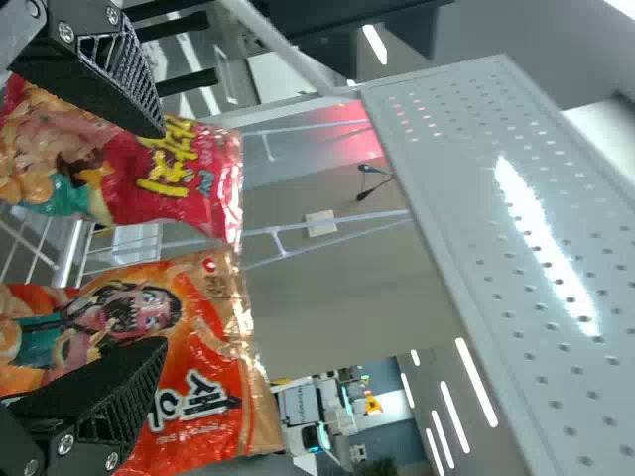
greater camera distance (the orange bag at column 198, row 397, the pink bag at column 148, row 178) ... The pink bag
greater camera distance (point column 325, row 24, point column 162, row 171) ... Point column 325, row 24
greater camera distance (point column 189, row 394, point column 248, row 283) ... Point column 248, row 283
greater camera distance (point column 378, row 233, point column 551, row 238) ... Point column 378, row 233
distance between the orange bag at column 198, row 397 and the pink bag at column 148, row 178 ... 19.0 centimetres
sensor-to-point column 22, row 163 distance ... 31.9 centimetres
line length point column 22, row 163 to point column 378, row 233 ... 134.7 centimetres
